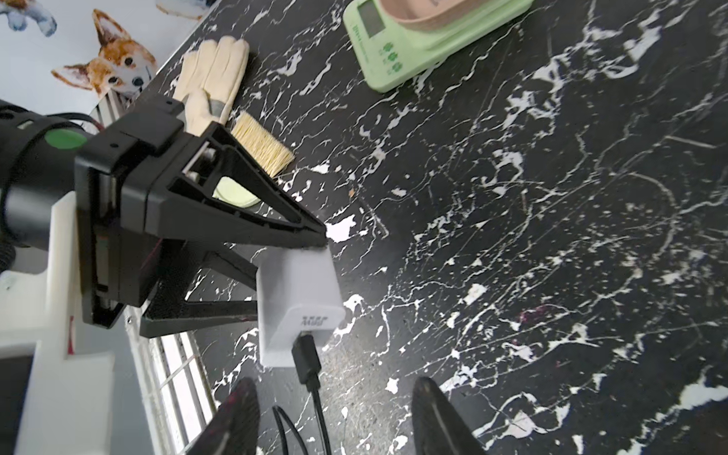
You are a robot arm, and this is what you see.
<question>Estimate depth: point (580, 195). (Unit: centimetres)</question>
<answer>approximately 29.3 cm</answer>
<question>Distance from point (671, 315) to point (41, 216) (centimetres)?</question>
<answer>approximately 37.3 cm</answer>
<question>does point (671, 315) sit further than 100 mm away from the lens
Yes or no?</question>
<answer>yes</answer>
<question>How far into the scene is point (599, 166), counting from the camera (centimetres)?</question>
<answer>approximately 29.3 cm</answer>
